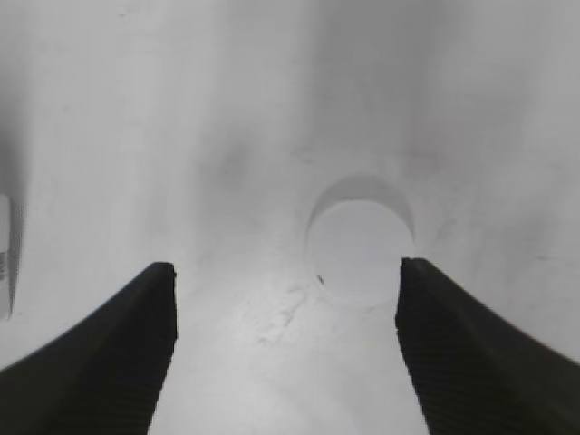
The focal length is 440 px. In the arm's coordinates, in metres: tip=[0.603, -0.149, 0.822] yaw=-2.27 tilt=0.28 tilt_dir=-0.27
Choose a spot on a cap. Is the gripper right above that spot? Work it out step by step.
Cap: pixel (359, 238)
Spot straight below the gripper: (297, 257)
Error right in the image: about 0.020 m
Error up in the image: about 0.007 m
Image right, in the arm's axes = (cos(yaw), sin(yaw)) = (cos(-2.27), sin(-2.27)) = (-0.644, -0.765)
Image up, in the arm's axes = (-sin(yaw), cos(yaw)) = (0.765, -0.644)
Move = error right * image right + error up * image up = 0.020 * (-0.644, -0.765) + 0.007 * (0.765, -0.644) = (-0.008, -0.020) m
Target = tip + move = (0.603, -0.149) + (-0.008, -0.020) = (0.595, -0.169) m
Length of the move = sqrt((-0.008)^2 + (-0.020)^2) = 0.022 m
Lined up (within 0.02 m)? 0.022 >= 0.02, so no
